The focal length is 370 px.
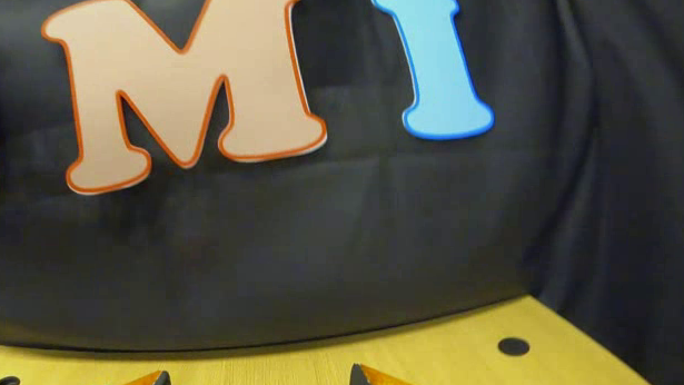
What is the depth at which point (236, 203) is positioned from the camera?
18.64 inches

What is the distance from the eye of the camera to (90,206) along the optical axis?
40.5cm

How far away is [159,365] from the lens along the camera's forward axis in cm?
46.2

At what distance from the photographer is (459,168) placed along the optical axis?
1.837ft

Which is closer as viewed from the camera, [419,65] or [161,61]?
[161,61]

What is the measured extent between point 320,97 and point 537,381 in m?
0.563

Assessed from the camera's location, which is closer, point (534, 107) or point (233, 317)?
point (233, 317)

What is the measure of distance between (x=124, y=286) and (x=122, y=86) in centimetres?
33.5

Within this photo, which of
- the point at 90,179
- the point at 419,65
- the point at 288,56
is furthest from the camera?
the point at 419,65

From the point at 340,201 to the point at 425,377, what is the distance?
1.044 feet

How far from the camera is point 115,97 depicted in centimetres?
39.0

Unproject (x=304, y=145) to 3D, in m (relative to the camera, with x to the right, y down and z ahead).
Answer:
(-0.051, -0.076, 0.495)

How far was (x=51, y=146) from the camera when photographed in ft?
1.203

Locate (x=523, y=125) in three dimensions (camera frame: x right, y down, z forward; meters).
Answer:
(0.341, -0.145, 0.587)

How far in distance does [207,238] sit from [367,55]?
394mm

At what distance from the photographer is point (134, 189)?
424 mm

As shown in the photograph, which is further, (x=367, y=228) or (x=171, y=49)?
(x=367, y=228)

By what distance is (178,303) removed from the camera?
0.467 m

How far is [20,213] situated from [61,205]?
0.078m

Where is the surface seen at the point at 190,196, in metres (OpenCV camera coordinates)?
(-0.205, 0.004, 0.453)

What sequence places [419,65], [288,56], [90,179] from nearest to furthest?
[90,179]
[288,56]
[419,65]

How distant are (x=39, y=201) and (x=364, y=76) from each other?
0.527 meters

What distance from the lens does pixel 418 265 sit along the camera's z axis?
0.555 m
